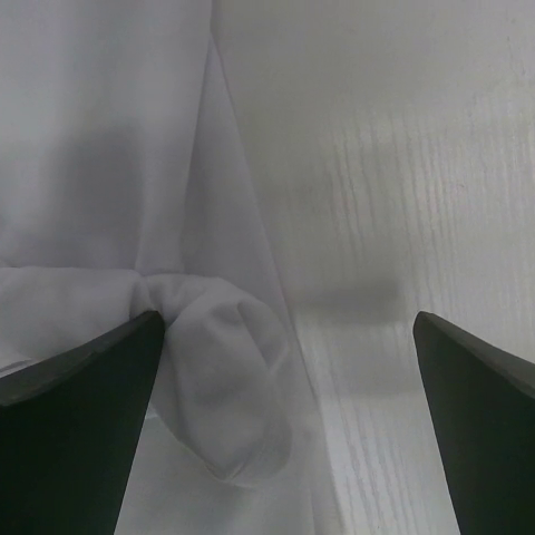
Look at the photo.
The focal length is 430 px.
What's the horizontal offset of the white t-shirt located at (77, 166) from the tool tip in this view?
0.079m to the left

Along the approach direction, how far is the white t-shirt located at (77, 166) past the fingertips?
0.050m

